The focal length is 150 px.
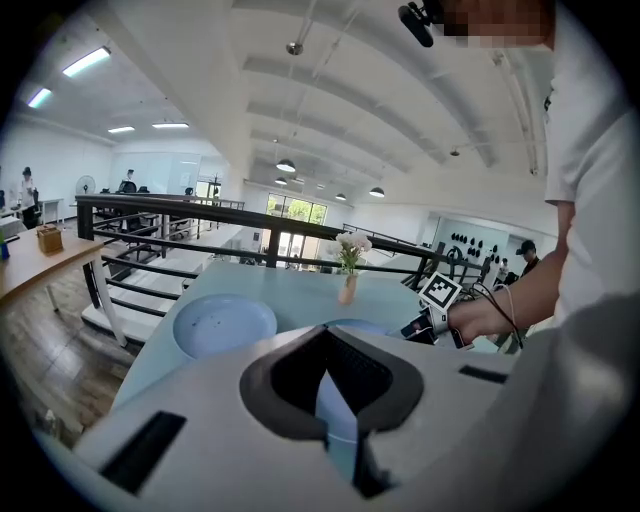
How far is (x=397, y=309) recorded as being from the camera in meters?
0.637

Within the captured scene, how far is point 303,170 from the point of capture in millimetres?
6226

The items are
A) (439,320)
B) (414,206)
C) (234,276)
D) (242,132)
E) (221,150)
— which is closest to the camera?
(439,320)

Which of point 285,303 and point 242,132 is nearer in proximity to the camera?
point 285,303

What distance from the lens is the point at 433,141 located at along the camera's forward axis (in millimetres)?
2826

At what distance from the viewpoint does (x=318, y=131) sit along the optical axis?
3598mm

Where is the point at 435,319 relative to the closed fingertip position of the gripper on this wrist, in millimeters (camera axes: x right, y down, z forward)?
(206, 74, 123)

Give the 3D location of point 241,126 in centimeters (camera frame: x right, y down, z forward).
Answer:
(-227.6, -357.0, 323.7)

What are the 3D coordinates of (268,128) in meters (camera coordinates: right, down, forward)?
(-1.717, -3.986, 3.904)

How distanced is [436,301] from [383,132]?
4689mm

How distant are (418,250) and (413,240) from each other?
13.493 ft

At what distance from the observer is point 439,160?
3.384 metres

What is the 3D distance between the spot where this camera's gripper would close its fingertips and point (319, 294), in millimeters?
543

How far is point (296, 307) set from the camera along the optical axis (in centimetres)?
50.5

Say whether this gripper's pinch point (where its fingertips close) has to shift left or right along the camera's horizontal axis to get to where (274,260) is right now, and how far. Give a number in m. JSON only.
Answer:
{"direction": "left", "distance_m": 0.284}

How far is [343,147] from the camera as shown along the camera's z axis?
175.40 inches

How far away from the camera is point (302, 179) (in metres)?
6.337

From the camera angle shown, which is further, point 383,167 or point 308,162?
point 308,162

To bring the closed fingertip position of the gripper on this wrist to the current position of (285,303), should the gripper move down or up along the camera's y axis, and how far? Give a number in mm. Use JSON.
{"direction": "down", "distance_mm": 127}

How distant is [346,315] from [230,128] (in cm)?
456.9

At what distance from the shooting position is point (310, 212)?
6553mm

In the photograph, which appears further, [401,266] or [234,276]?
[401,266]

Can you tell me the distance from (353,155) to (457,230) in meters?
4.698

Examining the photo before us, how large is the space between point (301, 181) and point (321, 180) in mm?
891

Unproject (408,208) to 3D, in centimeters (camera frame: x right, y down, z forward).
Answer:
(310.6, -158.2, 490.2)

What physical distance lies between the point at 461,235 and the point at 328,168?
592.2 centimetres

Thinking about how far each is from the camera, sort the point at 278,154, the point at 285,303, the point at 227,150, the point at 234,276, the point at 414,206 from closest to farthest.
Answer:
1. the point at 285,303
2. the point at 234,276
3. the point at 227,150
4. the point at 414,206
5. the point at 278,154
